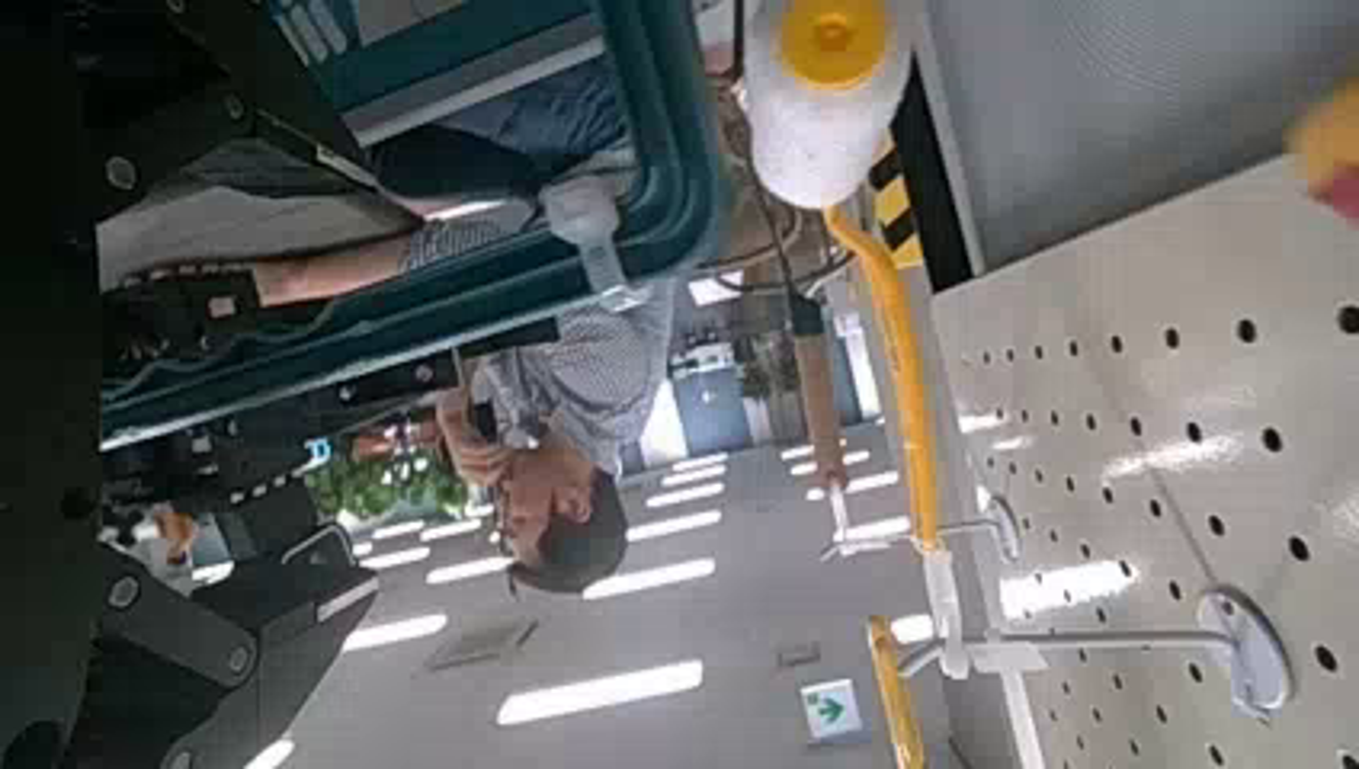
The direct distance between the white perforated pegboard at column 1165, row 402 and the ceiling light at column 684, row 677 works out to 3.606 meters.
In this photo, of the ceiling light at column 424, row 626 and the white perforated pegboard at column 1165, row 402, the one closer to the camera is the white perforated pegboard.
